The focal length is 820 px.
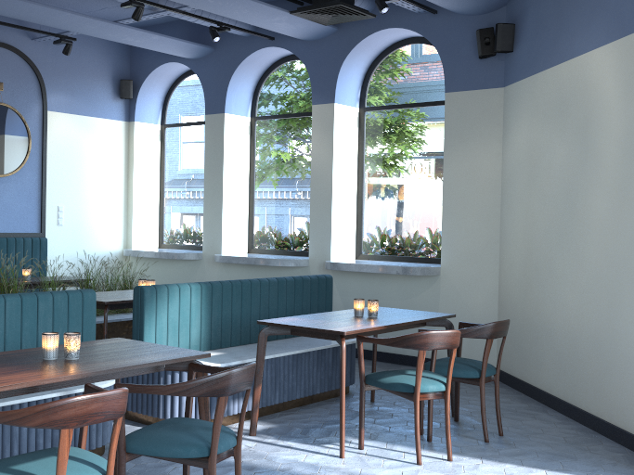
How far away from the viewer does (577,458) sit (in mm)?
5155

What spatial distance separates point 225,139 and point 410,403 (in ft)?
14.6

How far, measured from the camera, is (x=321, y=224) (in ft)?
29.2

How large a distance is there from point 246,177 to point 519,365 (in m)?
4.29

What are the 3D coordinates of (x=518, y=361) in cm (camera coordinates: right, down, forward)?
(173, 107, 724)

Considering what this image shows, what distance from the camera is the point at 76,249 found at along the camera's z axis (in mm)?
10131

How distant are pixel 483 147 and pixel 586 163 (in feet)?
5.84

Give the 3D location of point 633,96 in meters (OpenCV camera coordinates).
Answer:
(2.04, -0.91, 5.49)

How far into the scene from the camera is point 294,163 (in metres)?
9.75

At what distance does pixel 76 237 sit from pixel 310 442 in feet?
19.1

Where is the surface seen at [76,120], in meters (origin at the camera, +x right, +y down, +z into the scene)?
(-3.00, -1.46, 10.07)

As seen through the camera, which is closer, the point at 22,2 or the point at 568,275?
the point at 568,275

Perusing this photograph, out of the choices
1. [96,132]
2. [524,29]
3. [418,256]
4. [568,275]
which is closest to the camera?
[568,275]

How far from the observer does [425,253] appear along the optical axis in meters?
8.73

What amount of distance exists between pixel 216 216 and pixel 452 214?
3092 millimetres

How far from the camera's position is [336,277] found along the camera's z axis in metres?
8.79

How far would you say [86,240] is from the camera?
10.3 metres

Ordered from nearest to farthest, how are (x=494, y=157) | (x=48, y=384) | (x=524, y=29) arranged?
(x=48, y=384) → (x=524, y=29) → (x=494, y=157)

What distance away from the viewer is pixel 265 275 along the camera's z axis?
938cm

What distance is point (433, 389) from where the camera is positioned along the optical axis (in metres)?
4.96

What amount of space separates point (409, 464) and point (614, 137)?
2.62 m
